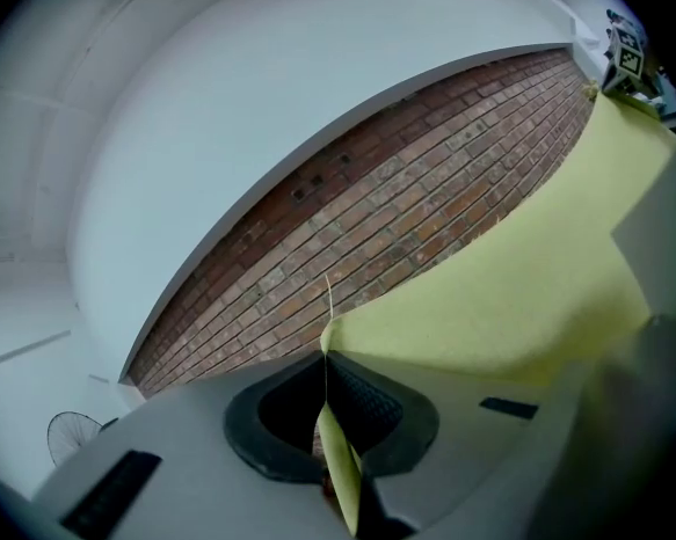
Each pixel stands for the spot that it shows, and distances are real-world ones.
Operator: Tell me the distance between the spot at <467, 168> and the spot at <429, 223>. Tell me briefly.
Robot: Straight line: 26.1 cm.
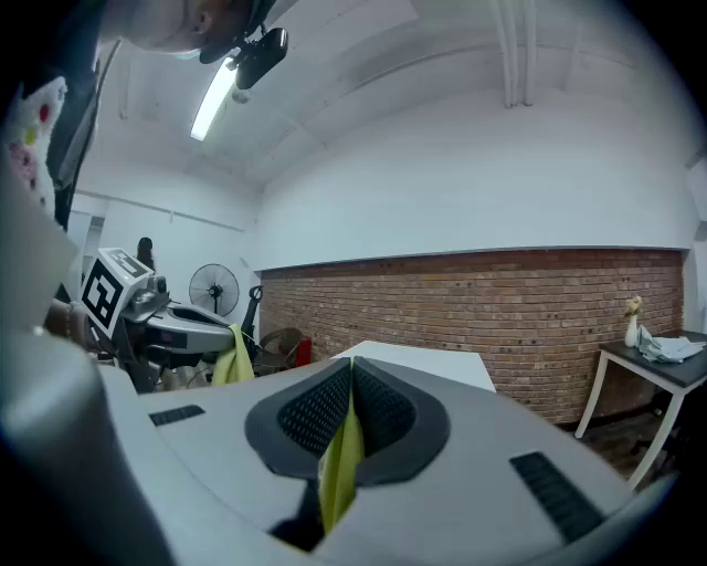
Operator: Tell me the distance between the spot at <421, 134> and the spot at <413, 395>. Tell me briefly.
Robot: Straight line: 185.9 cm.
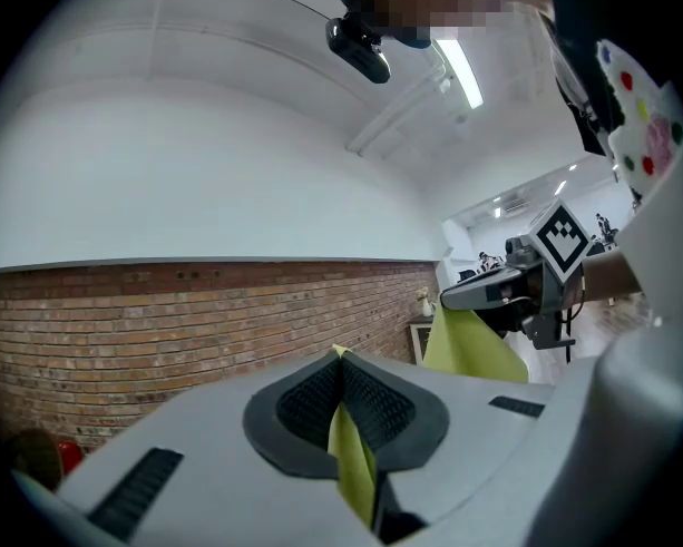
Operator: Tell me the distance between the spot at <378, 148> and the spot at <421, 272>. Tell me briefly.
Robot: Straight line: 198.8 cm.
